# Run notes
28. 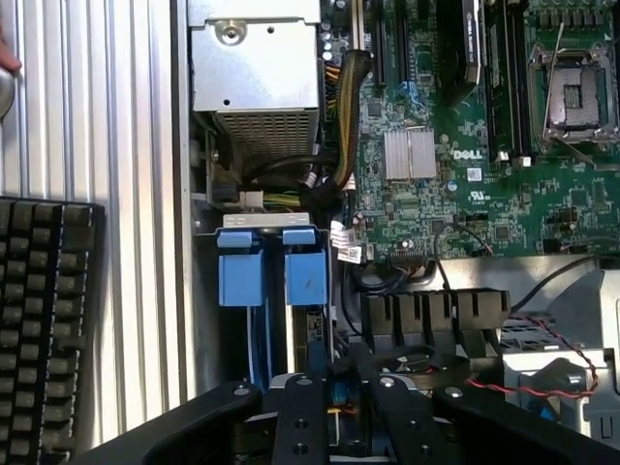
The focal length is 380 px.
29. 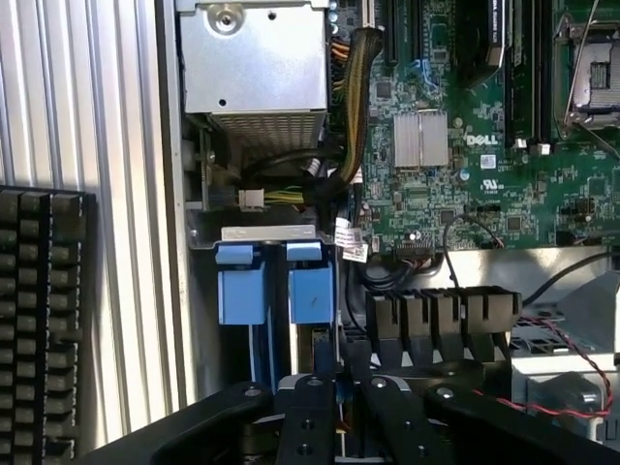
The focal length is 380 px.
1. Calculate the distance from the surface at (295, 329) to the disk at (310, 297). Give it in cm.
2.1 cm
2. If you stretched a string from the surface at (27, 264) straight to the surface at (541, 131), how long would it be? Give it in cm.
42.8 cm
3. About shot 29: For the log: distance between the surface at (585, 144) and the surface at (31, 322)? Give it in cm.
48.3 cm
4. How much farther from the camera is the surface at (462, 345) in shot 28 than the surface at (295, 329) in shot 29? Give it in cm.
6.8 cm
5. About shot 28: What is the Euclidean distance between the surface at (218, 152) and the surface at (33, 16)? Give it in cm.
29.4 cm
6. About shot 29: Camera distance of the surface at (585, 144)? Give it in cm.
32.3 cm
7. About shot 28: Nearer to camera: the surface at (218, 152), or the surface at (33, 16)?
The surface at (218, 152)
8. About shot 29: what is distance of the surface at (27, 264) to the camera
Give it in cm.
30.1 cm
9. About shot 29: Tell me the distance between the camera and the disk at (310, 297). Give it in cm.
18.4 cm
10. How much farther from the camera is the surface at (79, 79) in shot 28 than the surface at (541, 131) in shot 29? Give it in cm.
5.0 cm
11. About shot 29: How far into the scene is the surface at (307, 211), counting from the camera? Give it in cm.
26.7 cm
